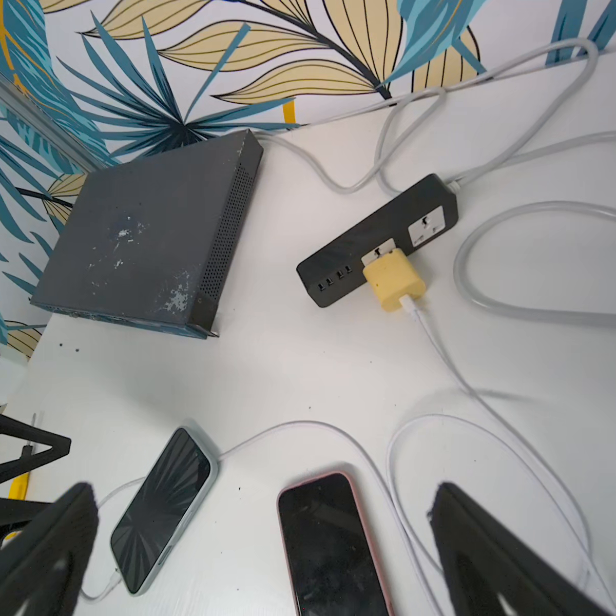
Relative to my fingertips, how far to the side is the pink-cased phone at (329, 473), in centimetres?
5.7 cm right
How much does the wrist need to advance for the fingertips to be even with the pink-cased phone at (329, 473), in centimetres?
14.7 cm
